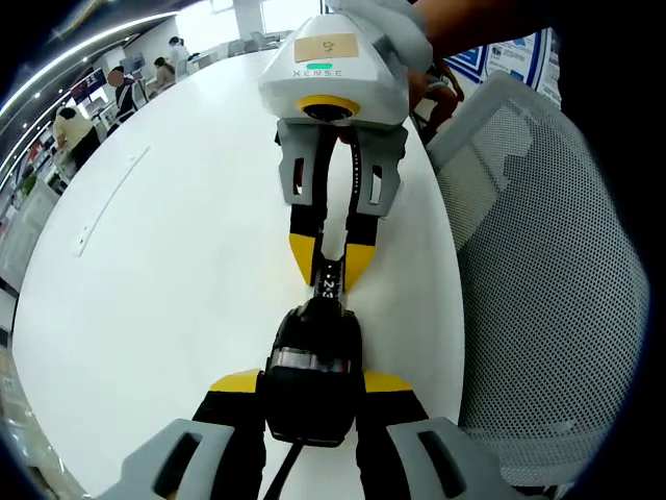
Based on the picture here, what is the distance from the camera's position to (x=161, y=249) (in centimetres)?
22.5

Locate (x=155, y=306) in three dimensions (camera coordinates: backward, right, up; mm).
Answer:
(-192, -185, -49)

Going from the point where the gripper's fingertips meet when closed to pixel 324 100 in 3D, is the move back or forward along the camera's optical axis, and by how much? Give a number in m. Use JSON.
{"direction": "back", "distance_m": 0.038}

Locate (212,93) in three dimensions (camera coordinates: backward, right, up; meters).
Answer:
(-0.516, -0.369, 0.579)

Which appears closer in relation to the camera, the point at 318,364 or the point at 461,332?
the point at 318,364

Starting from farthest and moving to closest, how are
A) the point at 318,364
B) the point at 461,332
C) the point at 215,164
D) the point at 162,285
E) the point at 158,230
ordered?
1. the point at 215,164
2. the point at 158,230
3. the point at 162,285
4. the point at 461,332
5. the point at 318,364

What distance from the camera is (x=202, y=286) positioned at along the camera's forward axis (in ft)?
0.65

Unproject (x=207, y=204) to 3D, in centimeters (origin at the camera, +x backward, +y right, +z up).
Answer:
(-25.0, -14.6, 7.5)

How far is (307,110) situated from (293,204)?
3.17 inches

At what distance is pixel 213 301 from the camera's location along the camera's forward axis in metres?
0.19

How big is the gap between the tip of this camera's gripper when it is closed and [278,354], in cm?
3.9

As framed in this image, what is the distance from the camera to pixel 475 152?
225mm

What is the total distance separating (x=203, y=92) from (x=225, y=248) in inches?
31.15

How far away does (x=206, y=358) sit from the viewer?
0.548ft

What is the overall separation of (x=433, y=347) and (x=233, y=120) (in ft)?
1.66

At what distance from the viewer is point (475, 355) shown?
172 mm

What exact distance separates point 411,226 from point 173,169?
1.292ft

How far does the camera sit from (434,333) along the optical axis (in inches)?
6.52

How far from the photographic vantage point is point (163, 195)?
0.898ft

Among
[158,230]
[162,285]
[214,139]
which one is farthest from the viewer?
[214,139]

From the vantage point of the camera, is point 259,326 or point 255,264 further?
point 255,264

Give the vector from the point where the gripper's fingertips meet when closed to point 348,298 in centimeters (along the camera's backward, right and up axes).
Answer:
(-7.1, 2.0, 2.8)

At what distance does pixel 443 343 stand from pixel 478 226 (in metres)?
0.15

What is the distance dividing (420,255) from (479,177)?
0.16 m

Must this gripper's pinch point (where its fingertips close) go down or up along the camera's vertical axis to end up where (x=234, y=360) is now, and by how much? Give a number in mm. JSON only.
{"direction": "down", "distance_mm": 26}

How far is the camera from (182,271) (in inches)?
8.21

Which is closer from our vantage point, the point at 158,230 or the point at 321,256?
the point at 321,256
